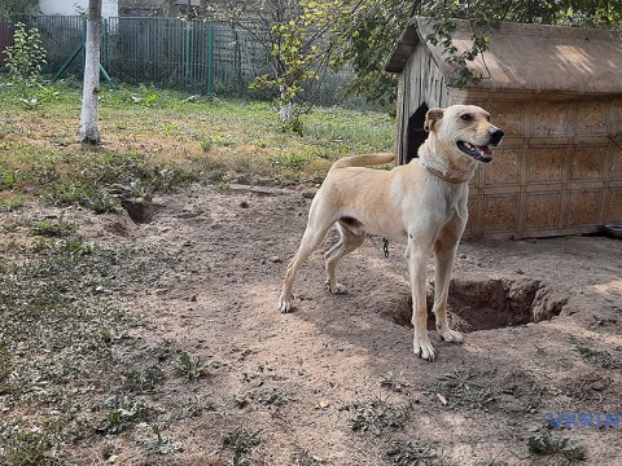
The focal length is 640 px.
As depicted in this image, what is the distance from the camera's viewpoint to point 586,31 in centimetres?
767

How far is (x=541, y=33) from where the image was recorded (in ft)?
24.2

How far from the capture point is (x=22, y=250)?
18.8ft

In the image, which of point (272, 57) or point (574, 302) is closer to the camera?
point (574, 302)

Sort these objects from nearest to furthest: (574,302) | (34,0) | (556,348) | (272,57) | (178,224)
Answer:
1. (556,348)
2. (574,302)
3. (178,224)
4. (272,57)
5. (34,0)

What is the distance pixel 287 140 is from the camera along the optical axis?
1245 cm

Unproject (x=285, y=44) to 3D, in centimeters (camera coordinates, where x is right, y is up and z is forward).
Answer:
(-30, 220, 754)

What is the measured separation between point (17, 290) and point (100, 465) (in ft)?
7.67

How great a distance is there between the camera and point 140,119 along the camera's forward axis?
13335 millimetres

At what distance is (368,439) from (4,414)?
6.22ft

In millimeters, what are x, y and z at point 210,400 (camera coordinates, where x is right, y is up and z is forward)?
(-565, -944, 3628)

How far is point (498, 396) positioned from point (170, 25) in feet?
60.3

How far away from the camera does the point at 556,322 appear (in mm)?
4774

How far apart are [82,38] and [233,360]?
18657mm

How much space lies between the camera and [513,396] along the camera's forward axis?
3.71m

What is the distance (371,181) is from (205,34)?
16104mm

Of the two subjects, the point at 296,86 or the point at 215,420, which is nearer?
the point at 215,420

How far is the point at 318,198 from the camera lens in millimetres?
4961

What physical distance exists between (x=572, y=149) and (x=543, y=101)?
0.69m

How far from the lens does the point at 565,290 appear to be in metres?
5.37

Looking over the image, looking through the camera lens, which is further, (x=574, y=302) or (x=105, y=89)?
(x=105, y=89)

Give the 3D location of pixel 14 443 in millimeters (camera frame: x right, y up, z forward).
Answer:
(-1407, -1000, 3065)

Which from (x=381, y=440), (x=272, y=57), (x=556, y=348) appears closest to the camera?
(x=381, y=440)
